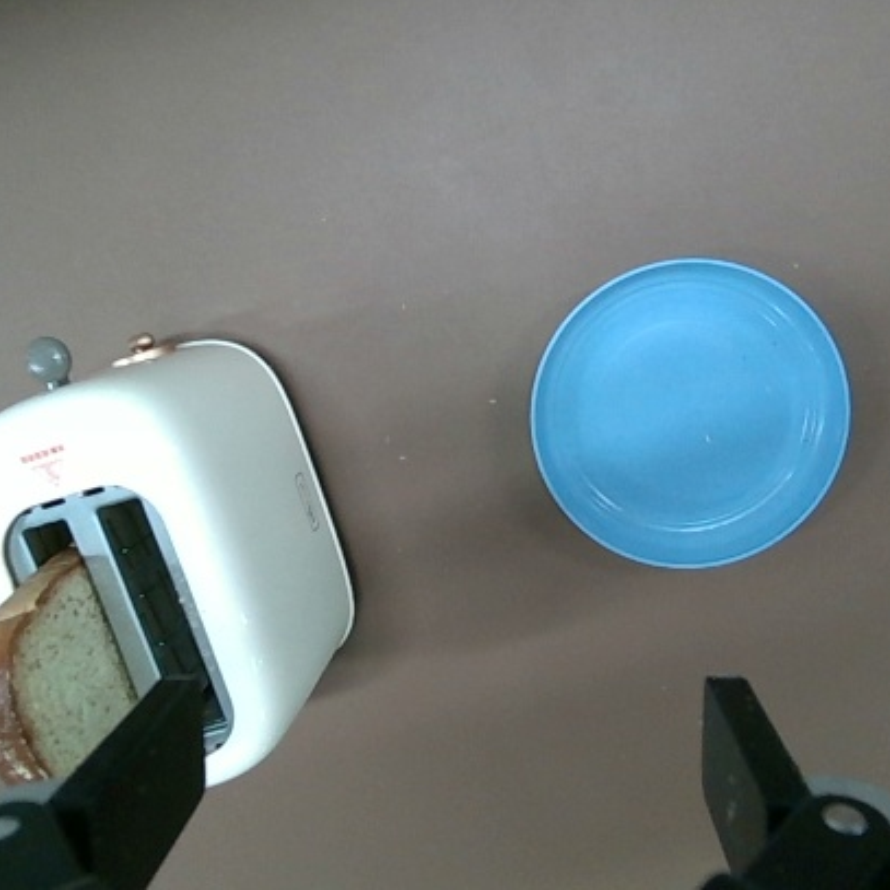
In reality, the blue plate at (x=689, y=410) is 201 millimetres wide.
In this image, the depth of the blue plate at (x=689, y=410) is roughly 548 millimetres.
The distance of the white toaster at (x=243, y=475) from the blue plate at (x=689, y=410) is about 277 millimetres.
